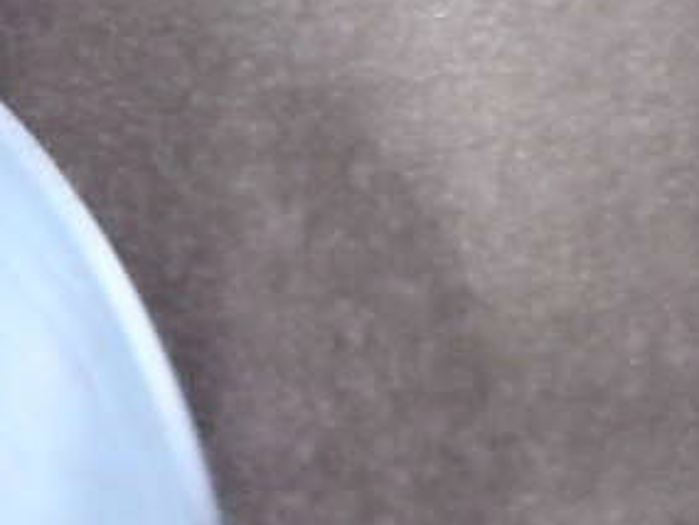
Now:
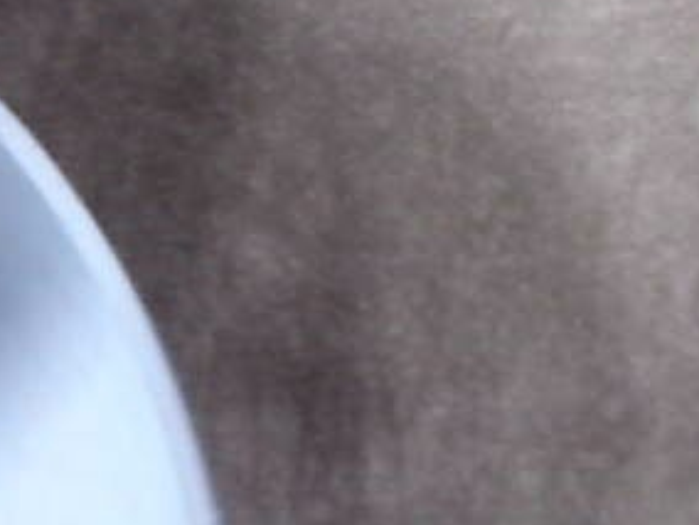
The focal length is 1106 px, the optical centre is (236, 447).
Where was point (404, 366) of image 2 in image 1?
hidden
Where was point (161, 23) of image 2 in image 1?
out of view
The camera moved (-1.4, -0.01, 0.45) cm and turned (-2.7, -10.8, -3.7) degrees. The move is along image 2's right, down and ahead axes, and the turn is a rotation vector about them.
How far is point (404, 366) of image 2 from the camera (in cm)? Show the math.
In image 1: hidden, so can't triangulate
Estimated depth ≈ 20.1 cm
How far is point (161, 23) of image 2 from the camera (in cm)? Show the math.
In image 1: out of view, so can't triangulate
Estimated depth ≈ 22.9 cm
